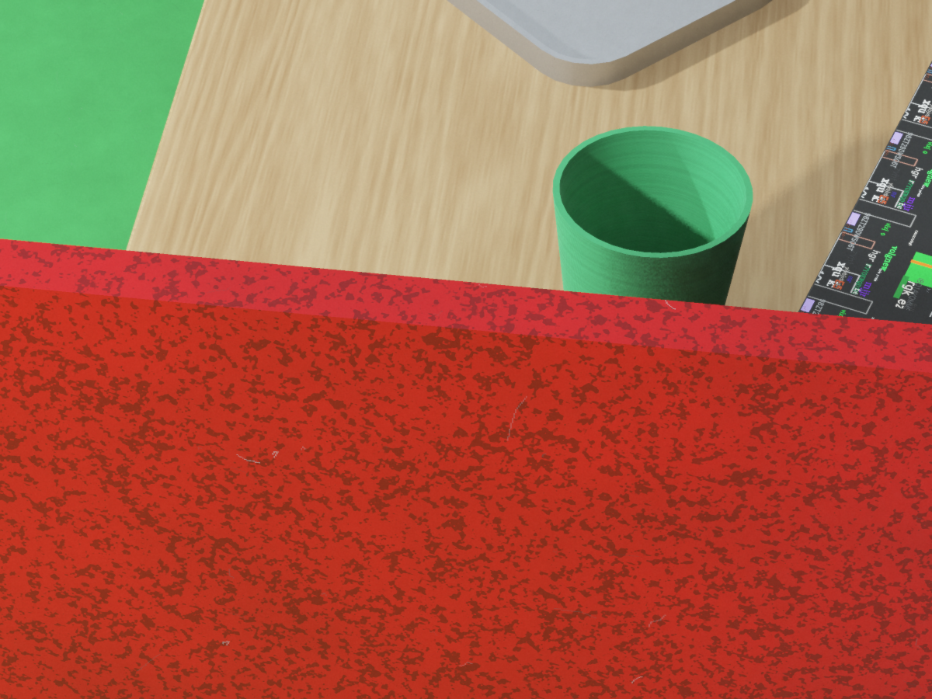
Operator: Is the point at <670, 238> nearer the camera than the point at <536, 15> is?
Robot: yes
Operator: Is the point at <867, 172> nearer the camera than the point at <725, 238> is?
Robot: no
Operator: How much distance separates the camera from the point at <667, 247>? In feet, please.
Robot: Close to 4.2 ft.
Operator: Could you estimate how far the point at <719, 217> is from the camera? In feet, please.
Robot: The depth is 4.1 ft.
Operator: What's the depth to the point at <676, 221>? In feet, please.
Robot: Approximately 4.2 ft.
